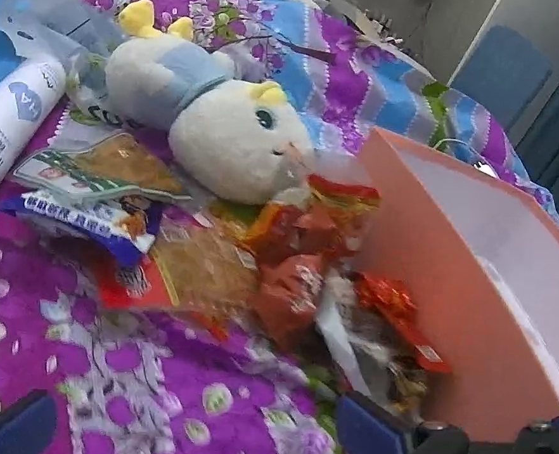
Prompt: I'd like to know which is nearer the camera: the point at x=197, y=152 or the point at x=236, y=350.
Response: the point at x=236, y=350

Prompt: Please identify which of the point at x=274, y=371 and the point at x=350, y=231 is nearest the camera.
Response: the point at x=274, y=371

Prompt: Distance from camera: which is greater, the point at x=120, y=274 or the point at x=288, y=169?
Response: the point at x=288, y=169

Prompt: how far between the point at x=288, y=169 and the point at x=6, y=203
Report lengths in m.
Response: 0.241 meters

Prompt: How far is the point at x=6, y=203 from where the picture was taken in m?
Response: 0.284 meters

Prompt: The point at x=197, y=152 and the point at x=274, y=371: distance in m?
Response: 0.204 meters

